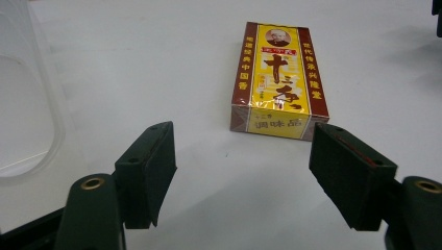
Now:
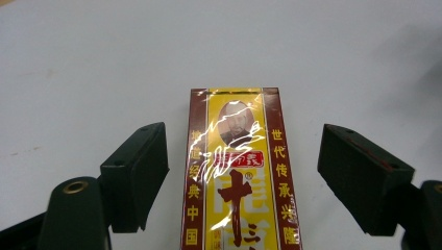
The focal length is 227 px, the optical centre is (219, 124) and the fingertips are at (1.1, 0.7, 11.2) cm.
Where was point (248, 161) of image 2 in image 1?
[285, 52]
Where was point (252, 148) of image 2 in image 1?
[289, 48]
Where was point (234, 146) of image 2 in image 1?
[276, 45]
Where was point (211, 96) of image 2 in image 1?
[261, 25]
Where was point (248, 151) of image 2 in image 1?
[286, 48]
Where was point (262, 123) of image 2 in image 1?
[296, 39]
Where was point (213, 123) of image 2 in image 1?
[261, 35]
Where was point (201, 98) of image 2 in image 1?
[254, 25]
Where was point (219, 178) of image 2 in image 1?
[265, 56]
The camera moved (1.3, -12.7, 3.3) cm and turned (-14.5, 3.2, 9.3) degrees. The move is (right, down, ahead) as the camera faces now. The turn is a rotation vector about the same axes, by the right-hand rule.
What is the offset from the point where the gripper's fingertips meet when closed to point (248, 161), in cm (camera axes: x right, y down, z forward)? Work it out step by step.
Match in image 1: (285, 52)
Lens distortion: small
Without the rotation = (285, 52) rotated by (14.5, -3.2, -9.3) degrees = (260, -27)
Parallax in y = -27 - 161 = -188 px
Pixels from centre = -27 - 124 = -151 px
Depth = (focal length * move down - pixels from centre * move ahead) / parallax = (227 * (-12.7) - (-151) * 3.3) / (-188) = (-2882.9 - (-498.3)) / (-188) = -2384.6 / (-188) = 12.7 cm
Right of the camera = (x - centre x) * depth / focal length = (248 - 219) * 12.7 / 227 = 1.6 cm
Down from the camera = (y - centre y) * depth / focal length = (161 - 124) * 12.7 / 227 = 2.1 cm
Offset = (right, down, depth) - fingertips = (1.6, 2.1, 12.7) - (1.1, 0.7, 11.2) = (0.5, 1.4, 1.5) cm
Is that point where the fingertips would close? no
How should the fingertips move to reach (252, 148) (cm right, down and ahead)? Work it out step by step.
Match in image 1: (289, 48)
Lens distortion: small
Without the rotation = (289, 48) rotated by (14.5, -3.2, -9.3) degrees = (264, -33)
Parallax in y = -33 - 148 = -181 px
Pixels from centre = -33 - 124 = -157 px
Depth = (focal length * move down - pixels from centre * move ahead) / parallax = (227 * (-12.7) - (-157) * 3.3) / (-181) = (-2882.9 - (-518.1)) / (-181) = -2364.8 / (-181) = 13.1 cm
Right of the camera = (x - centre x) * depth / focal length = (252 - 219) * 13.1 / 227 = 1.9 cm
Down from the camera = (y - centre y) * depth / focal length = (148 - 124) * 13.1 / 227 = 1.4 cm
Offset = (right, down, depth) - fingertips = (1.9, 1.4, 13.1) - (1.1, 0.7, 11.2) = (0.8, 0.7, 1.9) cm
Is that point where the fingertips would close? maybe
